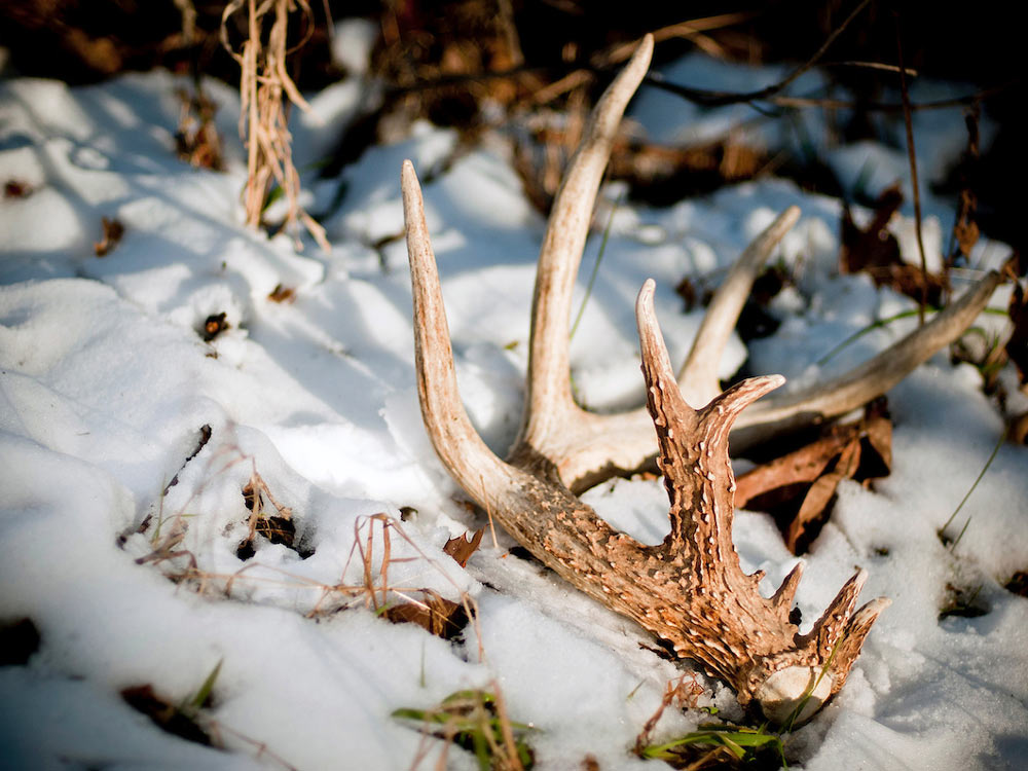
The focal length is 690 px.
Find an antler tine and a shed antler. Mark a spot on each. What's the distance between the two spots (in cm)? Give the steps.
Antler tine: at (567, 259), depth ≈ 30.4 cm
Shed antler: at (685, 447), depth ≈ 24.1 cm
Difference in the image plane ≈ 8.6 cm
Depth difference = 30.4 − 24.1 = 6.3 cm
Straight-line distance = √(difference in the image plane² + depth difference²) = √(8.6² + 6.3²) = 10.7 cm
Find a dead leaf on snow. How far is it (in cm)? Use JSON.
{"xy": [816, 476], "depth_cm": 31.6}
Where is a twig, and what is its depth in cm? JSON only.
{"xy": [914, 186], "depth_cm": 33.9}
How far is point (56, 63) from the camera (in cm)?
47.3
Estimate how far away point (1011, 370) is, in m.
0.374
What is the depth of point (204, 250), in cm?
36.3
